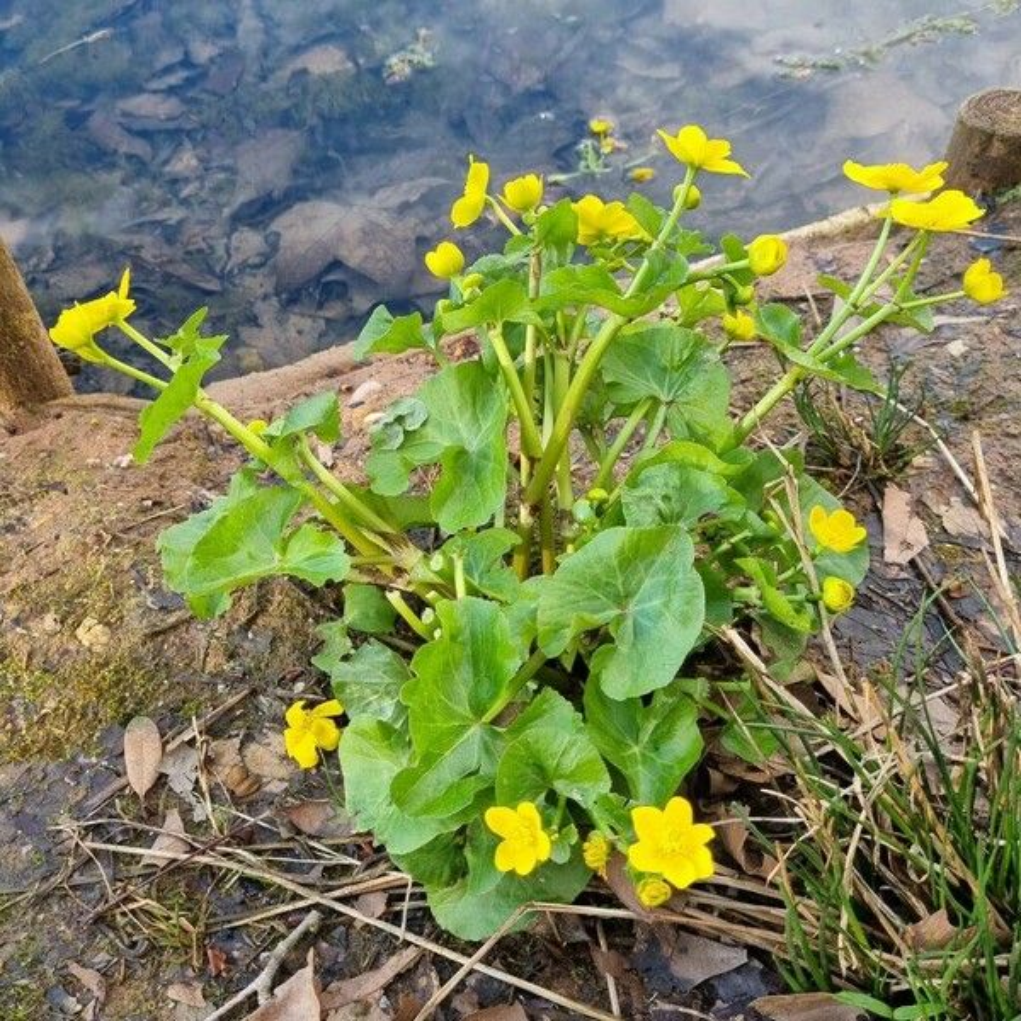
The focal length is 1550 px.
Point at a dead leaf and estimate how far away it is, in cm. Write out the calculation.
Position in the image: (805, 1008)
Endpoints: (751, 1004), (861, 1011)
Size in the image = √((861 - 751)² + (1011 - 1004)²) = 110 px
Physical size ≈ 4.5 cm
Depth = focal length × physical size / size in the image = 1550 × 4.5 / 110 = 63.4 cm
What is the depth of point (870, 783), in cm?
63.4
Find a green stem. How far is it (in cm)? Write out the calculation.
Position in the image: (598, 354)
Endpoints: (526, 501), (693, 171)
Size in the image = √((693 - 526)² + (501 - 171)²) = 370 px
Physical size ≈ 17.5 cm
Depth = focal length × physical size / size in the image = 1550 × 17.5 / 370 = 73.3 cm
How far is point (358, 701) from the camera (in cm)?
72.7
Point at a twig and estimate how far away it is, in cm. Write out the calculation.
Position in the image: (269, 969)
Endpoints: (215, 1020), (320, 914)
Size in the image = √((320 - 215)² + (1020 - 914)²) = 149 px
Physical size ≈ 6.6 cm
Depth = focal length × physical size / size in the image = 1550 × 6.6 / 149 = 68.7 cm
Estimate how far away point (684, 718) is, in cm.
66.1
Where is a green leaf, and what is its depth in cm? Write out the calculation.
Position in the image: (456, 707)
Endpoints: (433, 814), (482, 599)
Size in the image = √((482 - 433)² + (814 - 599)²) = 221 px
Physical size ≈ 9.2 cm
Depth = focal length × physical size / size in the image = 1550 × 9.2 / 221 = 64.5 cm
